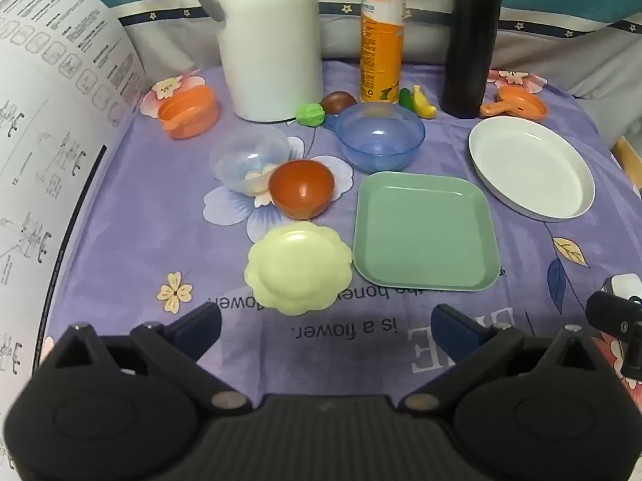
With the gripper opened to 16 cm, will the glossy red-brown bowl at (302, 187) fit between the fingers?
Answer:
yes
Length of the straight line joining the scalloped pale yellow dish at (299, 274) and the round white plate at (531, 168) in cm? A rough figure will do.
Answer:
33 cm
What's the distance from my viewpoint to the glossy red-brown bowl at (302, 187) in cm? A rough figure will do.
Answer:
32 cm
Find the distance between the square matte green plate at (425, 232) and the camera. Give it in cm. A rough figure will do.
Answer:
32 cm
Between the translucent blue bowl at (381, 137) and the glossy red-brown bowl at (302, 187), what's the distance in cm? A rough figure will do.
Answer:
15 cm
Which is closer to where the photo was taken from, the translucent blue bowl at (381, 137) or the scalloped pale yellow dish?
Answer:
the scalloped pale yellow dish
